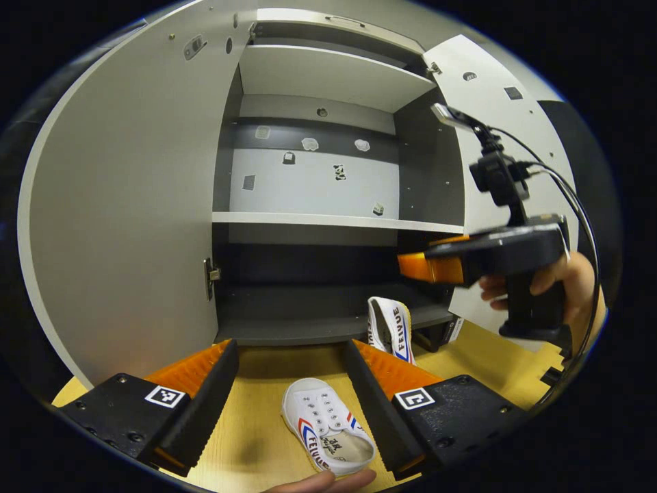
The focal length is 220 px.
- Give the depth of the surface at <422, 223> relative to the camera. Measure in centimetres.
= 33.9
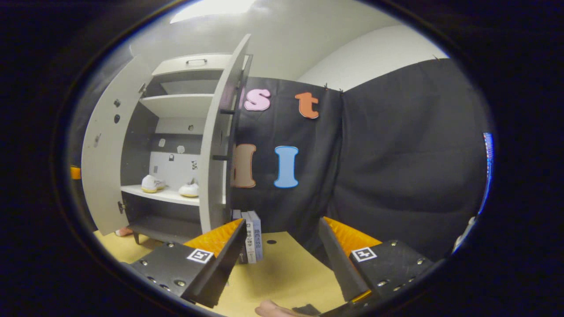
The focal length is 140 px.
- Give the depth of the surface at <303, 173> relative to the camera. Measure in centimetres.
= 100.0
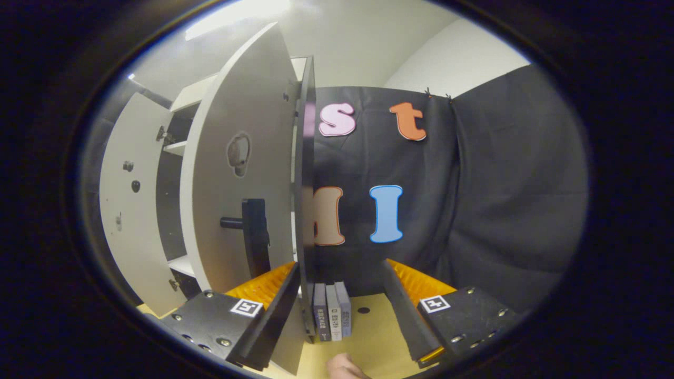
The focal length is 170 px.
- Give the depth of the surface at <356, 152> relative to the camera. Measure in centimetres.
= 80.4
